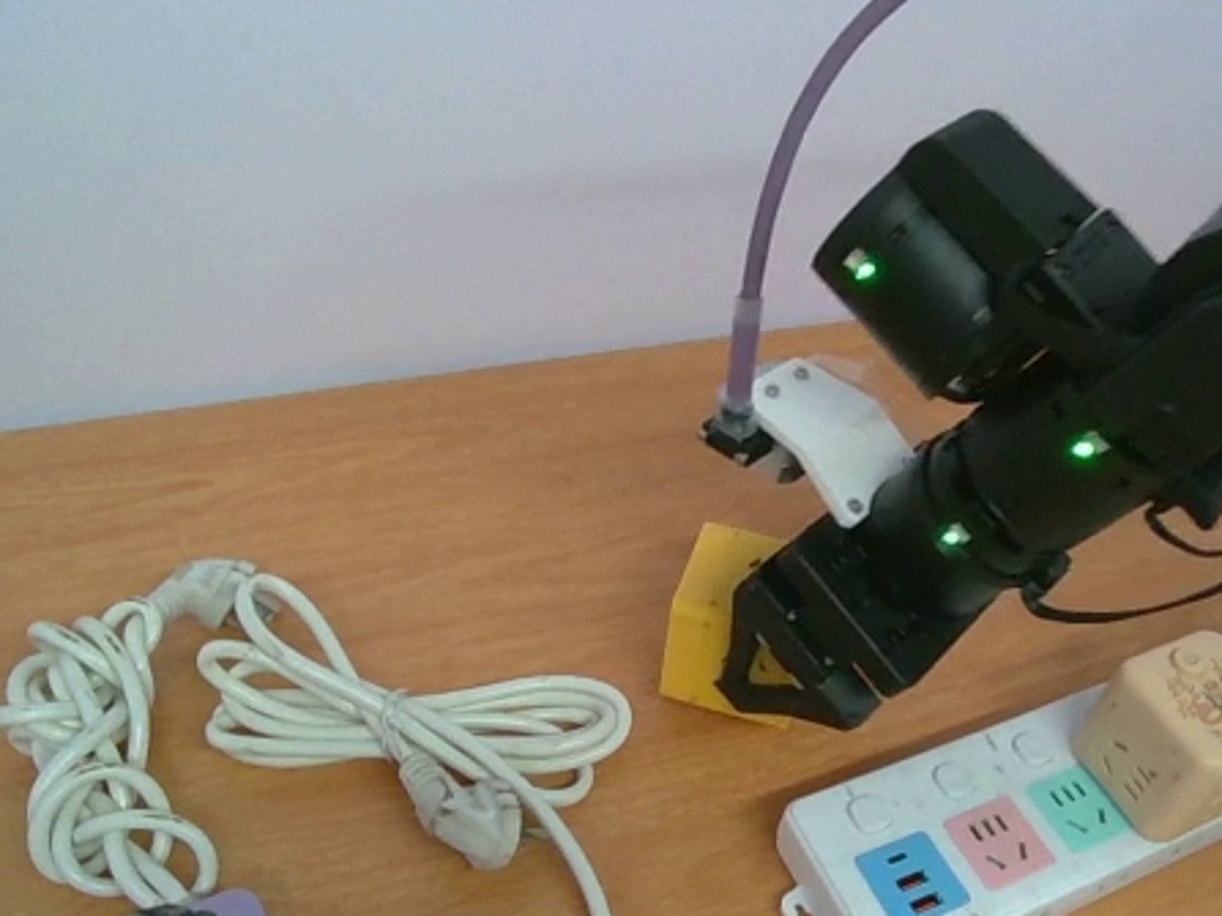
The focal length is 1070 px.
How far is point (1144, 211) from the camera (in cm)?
76.8
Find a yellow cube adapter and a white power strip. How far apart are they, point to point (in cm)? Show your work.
Yellow cube adapter: pixel (698, 635), depth ≈ 45.9 cm
White power strip: pixel (966, 846), depth ≈ 41.8 cm
Offset in the image plane ≈ 13.3 cm
Depth offset = 45.9 - 41.8 = 4.1 cm
Distance = √(offset in the image plane² + depth offset²) = √(13.3² + 4.1²) = 13.9 cm
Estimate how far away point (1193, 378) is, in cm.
26.8
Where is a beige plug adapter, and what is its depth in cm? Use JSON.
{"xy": [1190, 725], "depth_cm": 39.8}
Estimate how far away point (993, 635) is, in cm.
54.1
